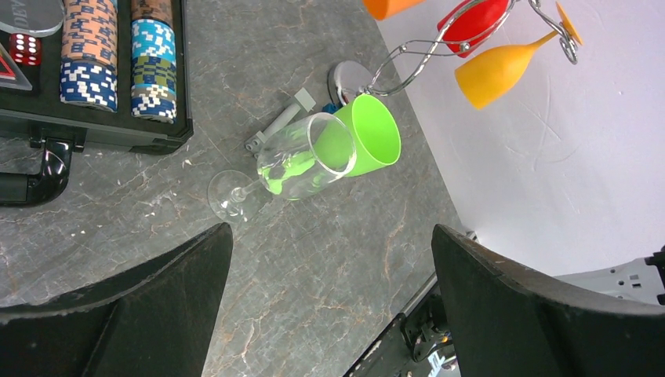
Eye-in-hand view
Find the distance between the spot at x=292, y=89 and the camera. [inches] I'd estimate 21.5 in.
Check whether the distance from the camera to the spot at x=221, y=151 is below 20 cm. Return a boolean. false
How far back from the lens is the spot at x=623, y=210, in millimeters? The depth is 660 mm.
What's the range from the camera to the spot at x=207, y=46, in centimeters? About 45.2 cm from the camera.
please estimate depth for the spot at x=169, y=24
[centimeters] It's roughly 34.6 cm from the lens.
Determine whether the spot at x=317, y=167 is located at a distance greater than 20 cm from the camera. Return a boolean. true
